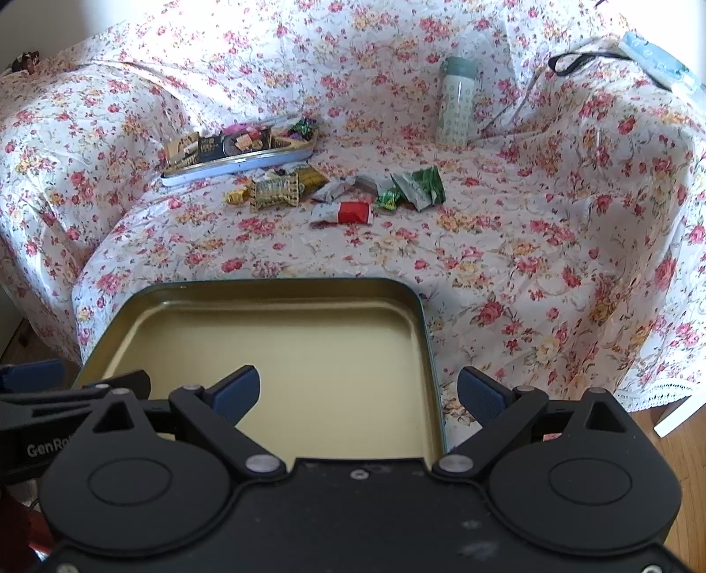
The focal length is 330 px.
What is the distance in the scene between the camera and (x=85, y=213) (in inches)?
15.75

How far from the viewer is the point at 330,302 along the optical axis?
317mm

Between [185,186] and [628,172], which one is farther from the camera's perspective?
[185,186]

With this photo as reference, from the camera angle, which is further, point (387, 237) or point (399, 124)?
point (399, 124)

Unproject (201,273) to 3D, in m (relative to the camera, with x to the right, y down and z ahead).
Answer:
(-0.179, -0.018, 0.338)

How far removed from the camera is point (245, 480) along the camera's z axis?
0.051 meters

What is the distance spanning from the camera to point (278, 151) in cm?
51.0

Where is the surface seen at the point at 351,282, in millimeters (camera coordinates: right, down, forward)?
(-10, -7, 309)

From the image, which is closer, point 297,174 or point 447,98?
point 297,174

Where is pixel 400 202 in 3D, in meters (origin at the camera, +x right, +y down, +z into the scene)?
(0.050, -0.115, 0.422)

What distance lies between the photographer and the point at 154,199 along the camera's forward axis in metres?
0.498

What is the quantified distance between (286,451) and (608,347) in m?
0.306

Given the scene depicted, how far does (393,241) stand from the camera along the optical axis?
1.184 ft

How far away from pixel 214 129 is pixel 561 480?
81.4 centimetres

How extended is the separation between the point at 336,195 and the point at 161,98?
49.5cm

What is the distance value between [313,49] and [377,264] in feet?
1.546

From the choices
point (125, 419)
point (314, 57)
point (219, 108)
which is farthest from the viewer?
point (219, 108)

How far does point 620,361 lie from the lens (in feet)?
0.797

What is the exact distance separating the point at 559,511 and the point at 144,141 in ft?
2.435

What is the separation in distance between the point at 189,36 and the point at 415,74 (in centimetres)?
47.6

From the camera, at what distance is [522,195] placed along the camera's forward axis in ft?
1.343

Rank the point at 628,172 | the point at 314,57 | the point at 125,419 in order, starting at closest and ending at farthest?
the point at 125,419, the point at 628,172, the point at 314,57

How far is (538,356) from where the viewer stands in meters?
0.297
